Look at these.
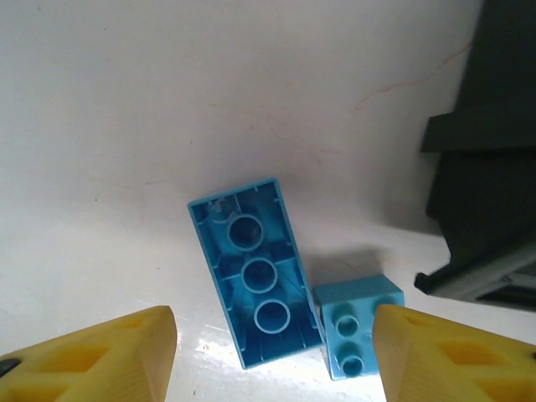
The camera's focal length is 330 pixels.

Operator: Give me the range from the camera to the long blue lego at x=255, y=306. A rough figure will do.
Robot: about 0.12m
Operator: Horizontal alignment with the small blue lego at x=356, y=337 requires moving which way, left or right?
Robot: right
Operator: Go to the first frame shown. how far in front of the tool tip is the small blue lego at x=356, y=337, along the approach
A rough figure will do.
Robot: about 0.02m
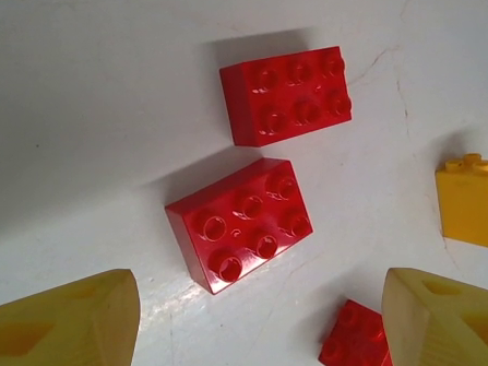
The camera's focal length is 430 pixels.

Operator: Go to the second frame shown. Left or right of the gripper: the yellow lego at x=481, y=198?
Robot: right
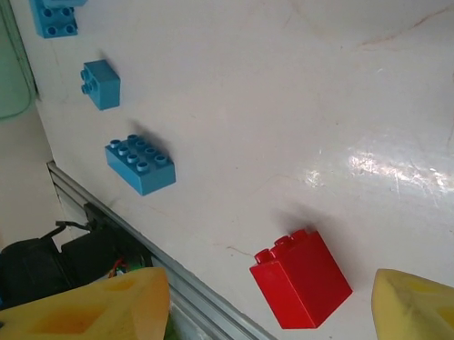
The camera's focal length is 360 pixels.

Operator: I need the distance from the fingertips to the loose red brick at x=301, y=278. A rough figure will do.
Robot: about 0.09m
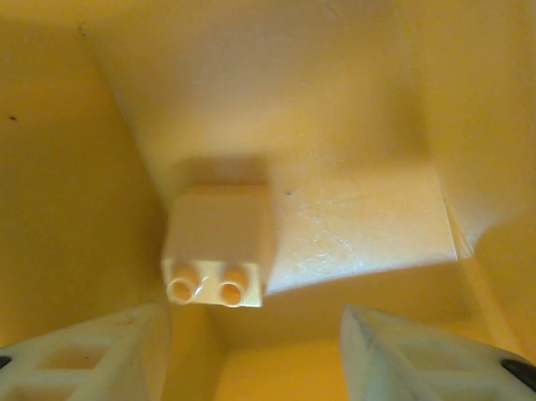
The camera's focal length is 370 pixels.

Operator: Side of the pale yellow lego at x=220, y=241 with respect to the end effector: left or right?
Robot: left
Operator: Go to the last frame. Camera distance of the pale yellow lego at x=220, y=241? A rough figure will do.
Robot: about 0.11m
